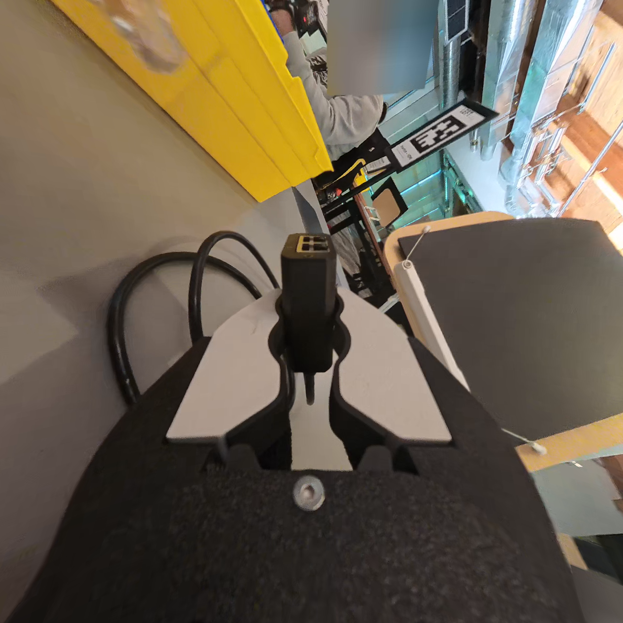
Q1. How far off is pixel x=67, y=369 from pixel x=521, y=237? Measure in cm. Answer in JSON.
A1. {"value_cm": 53.8}

Q2. How far off is pixel x=424, y=352 from pixel x=463, y=416? Measure in cm. Answer in JSON.
A2. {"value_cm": 2.4}

Q3. How far off is pixel x=565, y=517 from pixel x=31, y=408? Measure in cm. Answer in JSON.
A3. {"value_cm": 728.4}

Q4. does pixel x=271, y=227 sit further than 90 cm away from the lens
Answer in JSON.
A4. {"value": false}

Q5. Which is farther from the spot the photo was taken from, pixel x=521, y=237 or pixel x=463, y=416? Answer in JSON.
A5. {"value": "pixel x=521, y=237"}

Q6. I'm checking: pixel x=31, y=408 further than 20 cm from the camera? Answer in JSON.
A6. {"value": false}

